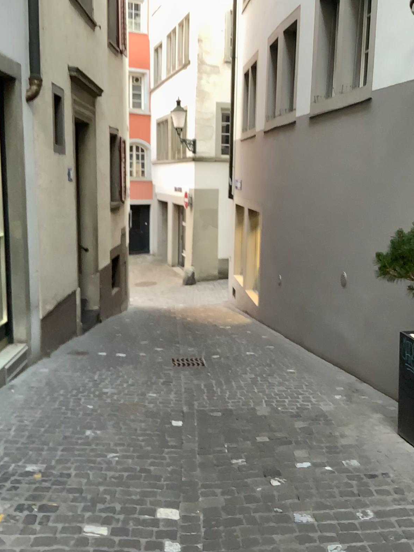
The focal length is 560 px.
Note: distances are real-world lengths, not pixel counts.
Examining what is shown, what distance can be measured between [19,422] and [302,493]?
2.02 meters

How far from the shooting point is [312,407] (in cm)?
449

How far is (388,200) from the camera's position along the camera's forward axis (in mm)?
4674

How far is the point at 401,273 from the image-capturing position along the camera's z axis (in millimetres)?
3523

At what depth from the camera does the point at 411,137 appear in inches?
171

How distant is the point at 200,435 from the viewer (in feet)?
12.6

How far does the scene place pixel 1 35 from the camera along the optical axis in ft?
15.5

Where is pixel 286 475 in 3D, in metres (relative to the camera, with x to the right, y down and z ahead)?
(0.45, 1.13, 3.19)

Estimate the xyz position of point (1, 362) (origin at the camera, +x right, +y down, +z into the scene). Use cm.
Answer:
(-183, 77, 504)

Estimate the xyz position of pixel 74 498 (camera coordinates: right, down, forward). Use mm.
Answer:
(-661, 1109, 2832)

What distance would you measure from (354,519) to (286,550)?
1.42ft

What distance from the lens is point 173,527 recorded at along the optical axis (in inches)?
103

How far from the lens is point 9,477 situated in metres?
3.05

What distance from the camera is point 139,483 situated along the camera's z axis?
3.06m
